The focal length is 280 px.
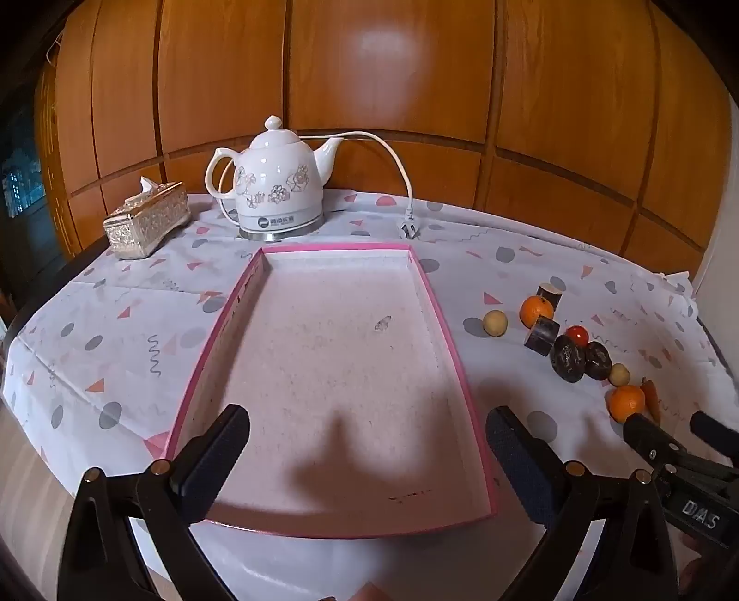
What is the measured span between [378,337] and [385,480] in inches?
5.01

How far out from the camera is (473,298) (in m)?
0.31

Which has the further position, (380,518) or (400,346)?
(400,346)

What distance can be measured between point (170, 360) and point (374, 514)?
8.78 inches

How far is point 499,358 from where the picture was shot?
241 millimetres

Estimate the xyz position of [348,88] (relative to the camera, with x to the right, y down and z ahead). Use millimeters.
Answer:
(-34, -421, 382)

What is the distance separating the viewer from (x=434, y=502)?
143 mm

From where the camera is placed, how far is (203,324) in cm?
26.4

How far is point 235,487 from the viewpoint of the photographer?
14.3 centimetres

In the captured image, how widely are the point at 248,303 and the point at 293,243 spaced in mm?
166

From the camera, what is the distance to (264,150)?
34.7 cm

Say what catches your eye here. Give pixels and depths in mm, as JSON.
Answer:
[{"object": "white patterned cloth", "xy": [138, 295], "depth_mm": 305}, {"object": "white kettle", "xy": [277, 185], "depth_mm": 364}, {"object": "tissue box", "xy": [145, 219], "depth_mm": 373}, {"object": "pink tray", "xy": [454, 370], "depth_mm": 193}]

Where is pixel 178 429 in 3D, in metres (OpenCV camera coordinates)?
(-0.120, 0.068, 0.142)

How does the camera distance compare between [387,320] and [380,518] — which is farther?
[387,320]

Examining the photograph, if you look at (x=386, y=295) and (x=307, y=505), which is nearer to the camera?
(x=307, y=505)

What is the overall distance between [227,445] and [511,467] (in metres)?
0.10

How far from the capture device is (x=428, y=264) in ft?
1.17

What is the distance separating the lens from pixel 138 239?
37.3 centimetres
